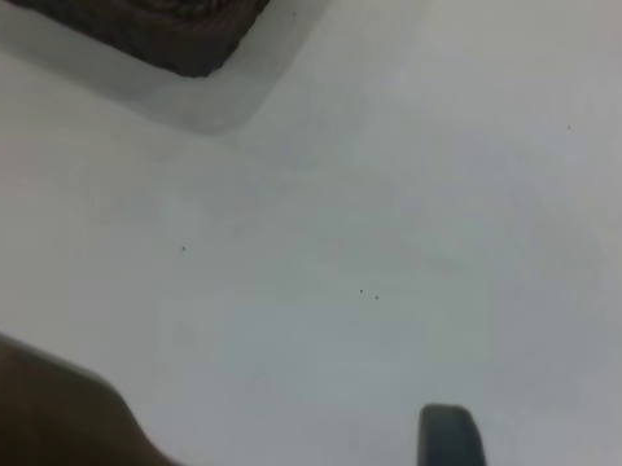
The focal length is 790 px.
What's the range from the camera to pixel (x=608, y=425)? I need it in centimetres. Just the number. Answer: 43.1
How far off is pixel (x=557, y=190) from whoever took this picture? I need it in centimetres. Just the number. Answer: 49.7
How far away from the viewer does pixel (x=464, y=308) sit? I need it in centimetres. Just the number. Answer: 45.8
What's the as-the-crow-flies distance from pixel (x=461, y=379) to pixel (x=539, y=66)? I need it in centimetres. Just the number. Answer: 23.1
